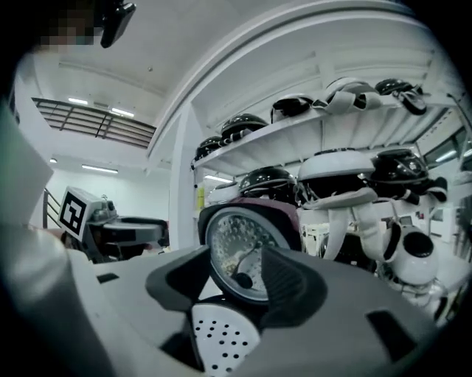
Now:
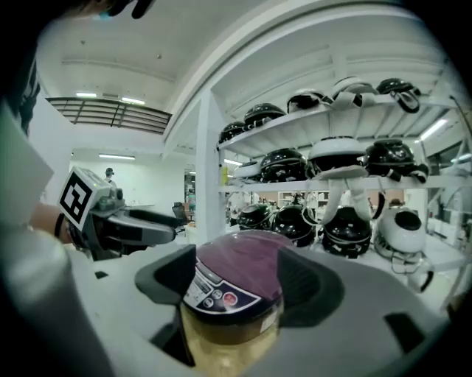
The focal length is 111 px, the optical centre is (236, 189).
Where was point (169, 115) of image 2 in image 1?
[154, 129]
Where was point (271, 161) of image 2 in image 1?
[251, 184]
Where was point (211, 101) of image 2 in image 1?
[190, 114]
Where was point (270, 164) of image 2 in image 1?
[249, 188]
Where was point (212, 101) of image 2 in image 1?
[192, 115]
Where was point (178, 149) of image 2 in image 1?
[162, 164]
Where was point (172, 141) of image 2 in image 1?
[155, 156]
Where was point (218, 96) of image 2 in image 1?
[200, 109]
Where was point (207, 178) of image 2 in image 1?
[181, 201]
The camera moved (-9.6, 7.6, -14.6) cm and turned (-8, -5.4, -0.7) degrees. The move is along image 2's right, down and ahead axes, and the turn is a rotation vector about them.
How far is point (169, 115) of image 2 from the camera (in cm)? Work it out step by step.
Same point in image 1: (154, 129)
Lens distortion: too large to triangulate
Estimated depth ≈ 283.0 cm
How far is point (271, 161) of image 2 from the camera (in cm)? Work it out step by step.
Same point in image 1: (251, 184)
Lens distortion: small
Corrected for the turn = (251, 184) rotated by (8, 5.4, 0.7) degrees = (262, 168)
Disparity in x = 262 - 271 = -9 px, too small to triangulate
Estimated depth ≈ 66.2 cm
